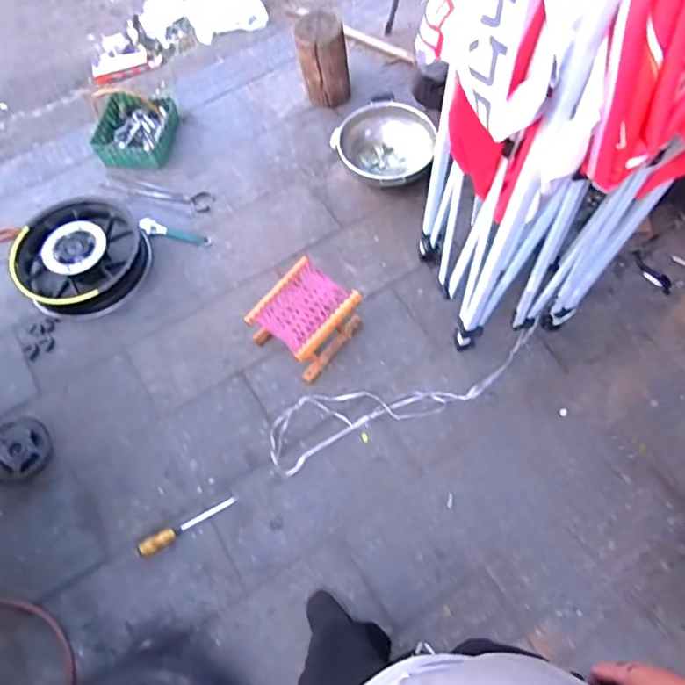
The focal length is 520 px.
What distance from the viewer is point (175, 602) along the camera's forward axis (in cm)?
148.7

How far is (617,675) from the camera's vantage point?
22.64 inches

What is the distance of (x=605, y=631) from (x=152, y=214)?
2.074m

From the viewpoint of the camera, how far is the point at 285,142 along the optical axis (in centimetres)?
220.6

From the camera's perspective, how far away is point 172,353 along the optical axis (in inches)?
70.34

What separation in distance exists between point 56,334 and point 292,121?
1.258m

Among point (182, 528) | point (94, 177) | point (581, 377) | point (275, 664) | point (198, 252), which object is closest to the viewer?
point (275, 664)

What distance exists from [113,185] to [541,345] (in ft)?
5.888

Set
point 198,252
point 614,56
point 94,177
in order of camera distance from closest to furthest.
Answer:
point 614,56 → point 198,252 → point 94,177

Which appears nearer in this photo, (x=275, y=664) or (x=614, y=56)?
(x=614, y=56)

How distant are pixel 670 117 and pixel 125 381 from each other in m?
1.614

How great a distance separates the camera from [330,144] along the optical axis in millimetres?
2153

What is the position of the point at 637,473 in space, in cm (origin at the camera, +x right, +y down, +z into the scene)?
(93.2, 41.5, 164.5)

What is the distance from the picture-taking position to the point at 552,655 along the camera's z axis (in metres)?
1.437

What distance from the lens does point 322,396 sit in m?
1.722

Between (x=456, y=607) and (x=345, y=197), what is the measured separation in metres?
1.499

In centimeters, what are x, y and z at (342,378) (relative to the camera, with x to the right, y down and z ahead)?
(-0.1, 12.1, 176.3)

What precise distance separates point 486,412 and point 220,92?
73.36 inches

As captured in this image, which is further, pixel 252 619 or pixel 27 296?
pixel 27 296

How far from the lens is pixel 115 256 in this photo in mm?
1928

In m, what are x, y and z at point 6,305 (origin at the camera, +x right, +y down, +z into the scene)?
(-1.217, -0.135, 1.885)

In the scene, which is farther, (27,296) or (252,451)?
(27,296)

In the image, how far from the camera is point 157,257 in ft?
6.403
